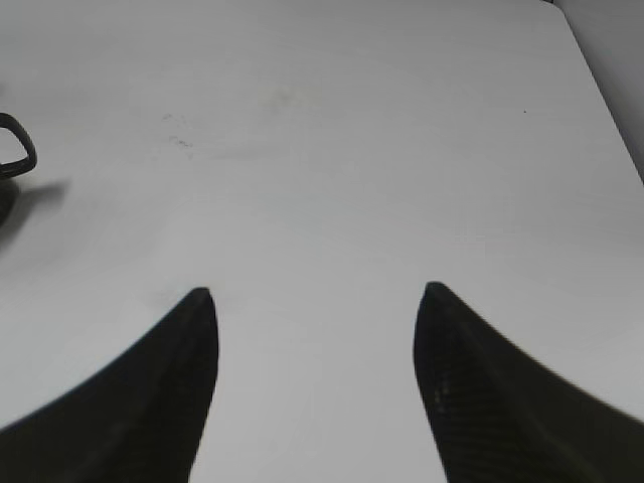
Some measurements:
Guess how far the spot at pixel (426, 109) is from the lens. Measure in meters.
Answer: That's 0.479 meters.
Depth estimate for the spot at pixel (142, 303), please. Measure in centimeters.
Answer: 34.7 centimeters or so.
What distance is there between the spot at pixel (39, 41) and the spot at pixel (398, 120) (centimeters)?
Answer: Best guess: 39.5 centimeters.
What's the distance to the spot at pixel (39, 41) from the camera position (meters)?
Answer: Maybe 0.536 meters.
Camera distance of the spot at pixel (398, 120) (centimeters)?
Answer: 46.8 centimeters or so.
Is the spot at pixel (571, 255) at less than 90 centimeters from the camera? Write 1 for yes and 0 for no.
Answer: 1
